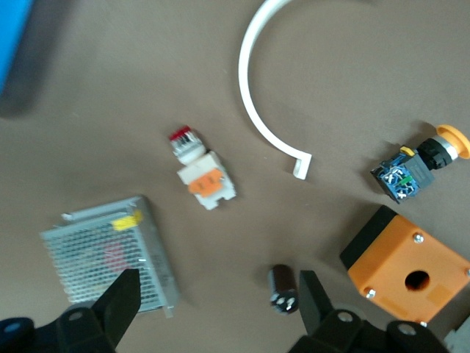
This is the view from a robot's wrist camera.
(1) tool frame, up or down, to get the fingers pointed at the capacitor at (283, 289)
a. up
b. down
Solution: b
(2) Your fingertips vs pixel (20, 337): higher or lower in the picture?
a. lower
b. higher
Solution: b
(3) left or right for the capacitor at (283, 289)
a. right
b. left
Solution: a
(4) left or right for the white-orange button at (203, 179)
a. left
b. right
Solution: a
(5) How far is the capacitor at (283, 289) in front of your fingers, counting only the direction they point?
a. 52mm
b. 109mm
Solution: b
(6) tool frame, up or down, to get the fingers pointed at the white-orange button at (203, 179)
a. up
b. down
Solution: a
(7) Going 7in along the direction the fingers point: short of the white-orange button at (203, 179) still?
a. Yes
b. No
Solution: b
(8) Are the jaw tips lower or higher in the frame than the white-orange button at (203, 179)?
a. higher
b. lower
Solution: b
